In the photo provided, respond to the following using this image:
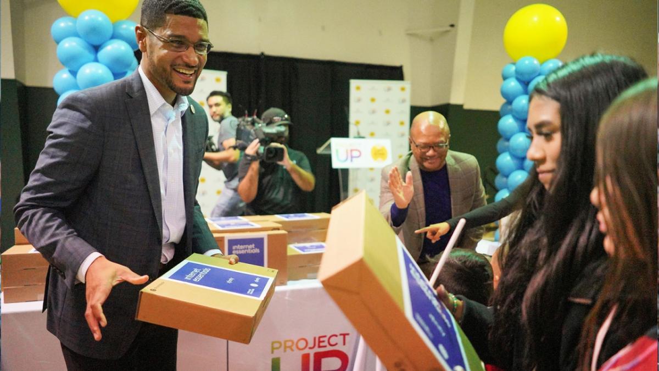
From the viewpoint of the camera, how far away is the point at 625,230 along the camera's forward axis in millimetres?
607

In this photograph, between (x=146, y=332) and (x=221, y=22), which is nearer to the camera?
(x=146, y=332)

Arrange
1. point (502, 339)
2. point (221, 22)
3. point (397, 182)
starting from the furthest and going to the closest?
point (221, 22), point (397, 182), point (502, 339)

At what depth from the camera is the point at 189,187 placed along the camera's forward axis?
4.36 feet

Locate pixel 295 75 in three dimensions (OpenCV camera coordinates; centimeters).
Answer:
(-45, -144, 577)

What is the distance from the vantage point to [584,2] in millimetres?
6324

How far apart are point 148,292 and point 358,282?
0.60m

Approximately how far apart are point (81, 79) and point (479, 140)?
16.8 feet

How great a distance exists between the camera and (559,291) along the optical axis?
2.58ft

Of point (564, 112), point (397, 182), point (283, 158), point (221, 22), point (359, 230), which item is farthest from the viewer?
point (221, 22)

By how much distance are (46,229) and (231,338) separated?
20.4 inches

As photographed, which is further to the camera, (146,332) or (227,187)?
(227,187)

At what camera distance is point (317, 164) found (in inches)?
236

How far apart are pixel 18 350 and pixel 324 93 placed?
4.72m

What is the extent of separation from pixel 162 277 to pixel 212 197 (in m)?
3.99

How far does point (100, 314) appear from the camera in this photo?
37.9 inches

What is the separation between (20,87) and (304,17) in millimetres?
3363

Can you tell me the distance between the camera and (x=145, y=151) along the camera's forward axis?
1.19 meters

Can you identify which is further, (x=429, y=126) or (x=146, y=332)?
(x=429, y=126)

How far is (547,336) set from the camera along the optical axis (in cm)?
80

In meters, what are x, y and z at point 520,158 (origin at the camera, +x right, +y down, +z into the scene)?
(1.81, -0.26, 4.19)

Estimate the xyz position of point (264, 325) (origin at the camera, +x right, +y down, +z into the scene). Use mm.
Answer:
(-303, 653, 2057)

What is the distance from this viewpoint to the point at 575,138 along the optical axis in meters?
0.74
